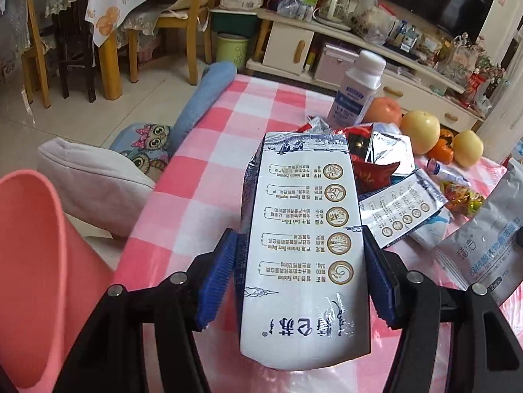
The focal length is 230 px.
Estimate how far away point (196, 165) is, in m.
0.248
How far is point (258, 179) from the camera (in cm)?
12.6
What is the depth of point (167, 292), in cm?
6.2
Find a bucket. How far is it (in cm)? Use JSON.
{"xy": [231, 46], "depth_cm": 125.2}
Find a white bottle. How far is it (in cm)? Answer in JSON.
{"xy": [360, 84], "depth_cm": 29.2}
